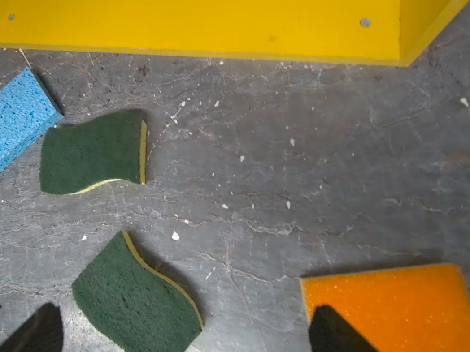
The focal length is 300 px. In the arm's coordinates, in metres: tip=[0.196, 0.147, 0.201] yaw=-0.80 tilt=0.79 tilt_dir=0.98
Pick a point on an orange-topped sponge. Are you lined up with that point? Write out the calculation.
Orange-topped sponge: at (419, 319)
Spot straight below the gripper: (235, 271)
Offset right in the image ≈ 0.136 m
Offset up in the image ≈ -0.026 m
Image right, in the arm's axes = (cos(yaw), sin(yaw)) = (cos(-0.80), sin(-0.80)) = (0.697, -0.717)
Image up, in the arm's axes = (-sin(yaw), cos(yaw)) = (0.717, 0.697)
Move = offset right × image right + offset up × image up = 0.136 × (0.697, -0.717) + (-0.026) × (0.717, 0.697) = (0.076, -0.116) m
Target = tip + move = (0.196, 0.147) + (0.076, -0.116) = (0.272, 0.031) m
Distance to move = √(0.076² + (-0.116)²) = 0.139 m
Lined up (within 0.02 m)? 0.139 ≥ 0.02, so no
